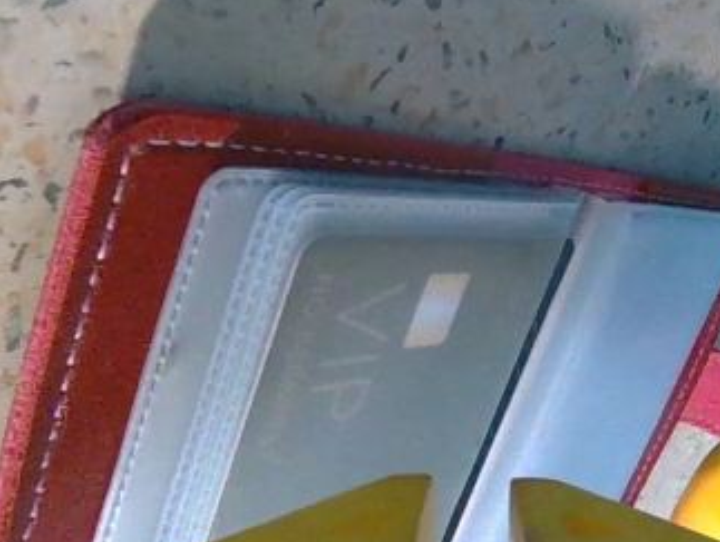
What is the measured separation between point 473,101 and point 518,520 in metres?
0.059

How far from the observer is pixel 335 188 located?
0.315 ft

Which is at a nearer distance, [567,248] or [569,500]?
[569,500]

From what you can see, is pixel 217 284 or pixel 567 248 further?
pixel 567 248

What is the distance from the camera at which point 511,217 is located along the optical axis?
0.384 feet

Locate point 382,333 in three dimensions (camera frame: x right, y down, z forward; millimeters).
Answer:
(3, 8, 111)

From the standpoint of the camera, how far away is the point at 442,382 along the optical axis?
12.5cm

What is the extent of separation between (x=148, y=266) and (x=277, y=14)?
29 mm

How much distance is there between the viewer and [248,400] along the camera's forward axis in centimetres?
10.2

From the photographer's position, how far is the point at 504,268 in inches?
4.80

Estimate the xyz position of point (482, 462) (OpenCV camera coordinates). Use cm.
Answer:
(2.1, 3.2, 14.6)

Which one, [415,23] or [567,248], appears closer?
[415,23]

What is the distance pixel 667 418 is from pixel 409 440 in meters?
0.097

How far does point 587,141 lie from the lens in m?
0.138

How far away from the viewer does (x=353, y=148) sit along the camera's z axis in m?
0.102

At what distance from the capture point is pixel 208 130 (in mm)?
85
